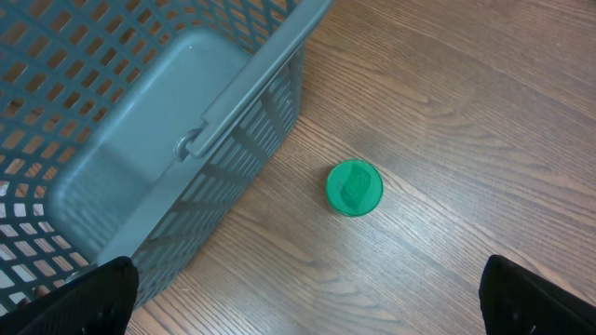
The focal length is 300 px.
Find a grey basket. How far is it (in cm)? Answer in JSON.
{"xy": [150, 85], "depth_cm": 44.5}
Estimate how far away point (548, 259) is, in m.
0.389
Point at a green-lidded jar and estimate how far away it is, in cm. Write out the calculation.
Location: (355, 181)
Endpoints: (326, 187), (383, 187)
Apparent size = 383 - 326 = 57 px
Physical size ≈ 6.5 cm
Depth = focal length * physical size / apparent size = 300 * 6.5 / 57 = 34.2 cm
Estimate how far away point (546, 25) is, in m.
0.444
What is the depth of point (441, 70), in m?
0.447
